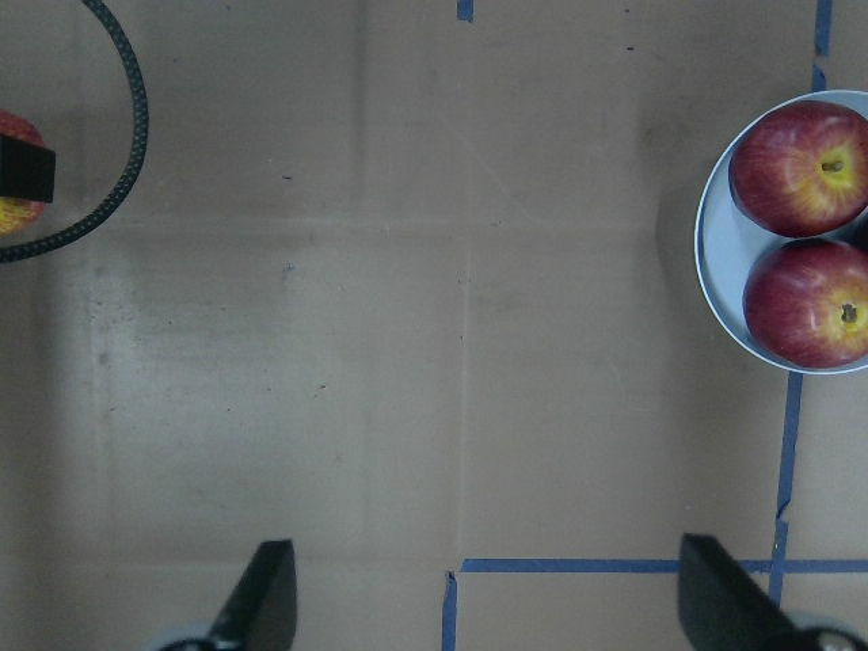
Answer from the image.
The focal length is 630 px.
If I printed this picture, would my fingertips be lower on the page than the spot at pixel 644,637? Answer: No.
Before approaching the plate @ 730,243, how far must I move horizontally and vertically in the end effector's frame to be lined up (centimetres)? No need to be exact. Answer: Go 18 centimetres right and 9 centimetres up.
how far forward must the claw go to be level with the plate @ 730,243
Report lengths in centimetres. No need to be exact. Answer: 27 centimetres ahead.
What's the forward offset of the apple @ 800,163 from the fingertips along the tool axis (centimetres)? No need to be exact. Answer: About 21 centimetres along the axis.
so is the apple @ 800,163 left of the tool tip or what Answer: no
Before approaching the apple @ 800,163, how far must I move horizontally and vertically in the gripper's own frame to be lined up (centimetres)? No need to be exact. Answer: Move 19 centimetres right and 13 centimetres up.
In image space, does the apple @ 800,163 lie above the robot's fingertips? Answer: Yes.
